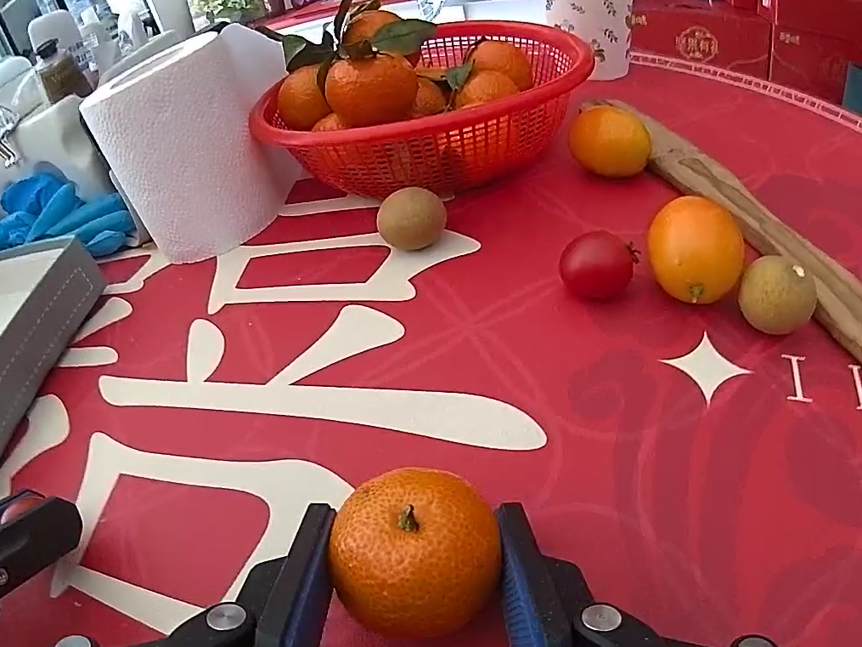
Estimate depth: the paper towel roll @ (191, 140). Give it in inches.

About 7.8in.

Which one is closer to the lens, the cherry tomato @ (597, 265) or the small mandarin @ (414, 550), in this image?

The small mandarin is closer to the camera.

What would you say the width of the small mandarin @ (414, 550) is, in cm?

About 3.4cm.

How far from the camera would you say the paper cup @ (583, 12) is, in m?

The depth is 0.251m.

